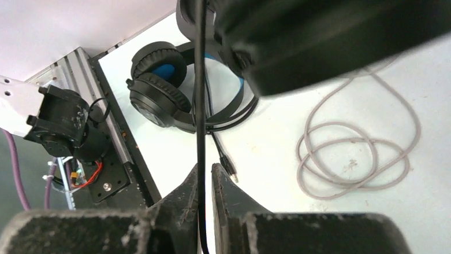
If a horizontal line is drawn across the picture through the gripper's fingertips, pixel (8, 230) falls below it.
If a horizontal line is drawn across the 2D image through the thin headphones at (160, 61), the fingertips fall below it.
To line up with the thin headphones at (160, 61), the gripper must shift left.
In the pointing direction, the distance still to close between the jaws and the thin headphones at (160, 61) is 10.8in.
